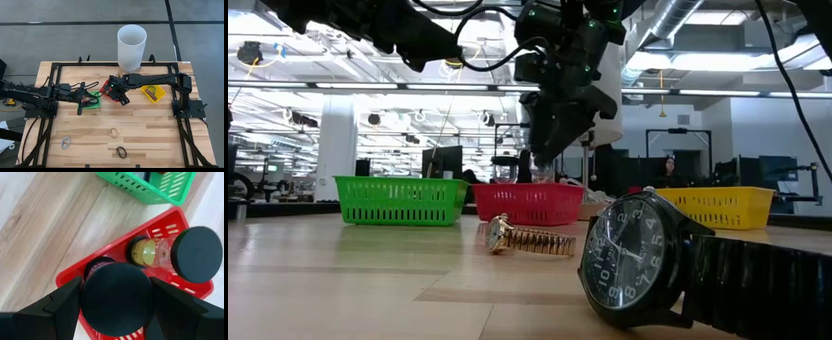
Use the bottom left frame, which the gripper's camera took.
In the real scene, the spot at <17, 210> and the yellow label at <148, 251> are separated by 6.2 inches, point to point.
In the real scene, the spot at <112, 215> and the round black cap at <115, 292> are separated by 5.5 inches, point to point.
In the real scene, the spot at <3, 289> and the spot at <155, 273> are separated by 7.9 inches, point to point.
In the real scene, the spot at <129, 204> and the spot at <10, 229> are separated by 6.1 inches, point to point.
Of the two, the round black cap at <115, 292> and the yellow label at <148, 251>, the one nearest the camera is the round black cap.
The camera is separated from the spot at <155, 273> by 9.0 inches.
